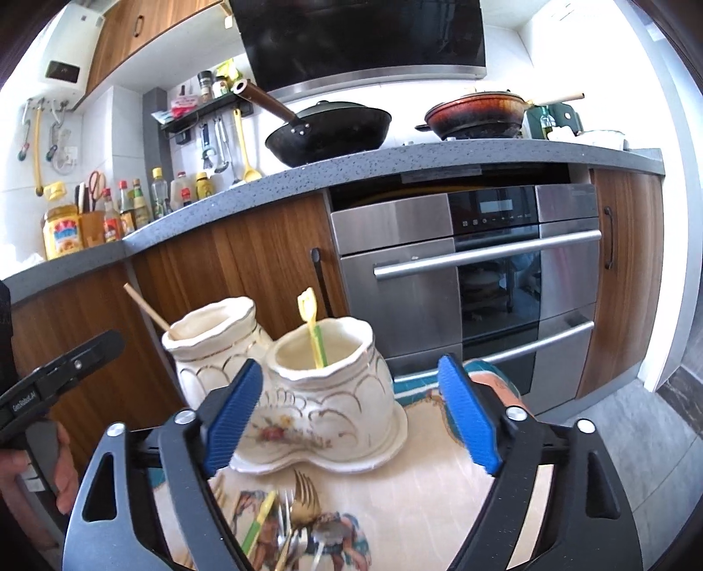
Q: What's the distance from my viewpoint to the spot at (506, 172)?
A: 457 mm
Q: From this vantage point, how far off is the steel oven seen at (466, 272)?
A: 455 mm
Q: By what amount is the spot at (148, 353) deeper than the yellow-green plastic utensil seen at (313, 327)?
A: 267 mm
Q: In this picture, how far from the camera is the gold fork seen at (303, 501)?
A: 160 mm
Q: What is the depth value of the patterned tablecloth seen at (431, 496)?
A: 154 mm
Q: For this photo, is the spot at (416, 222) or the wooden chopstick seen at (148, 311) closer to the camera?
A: The wooden chopstick seen at (148, 311)
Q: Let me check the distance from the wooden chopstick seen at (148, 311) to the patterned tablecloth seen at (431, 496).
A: 262 mm
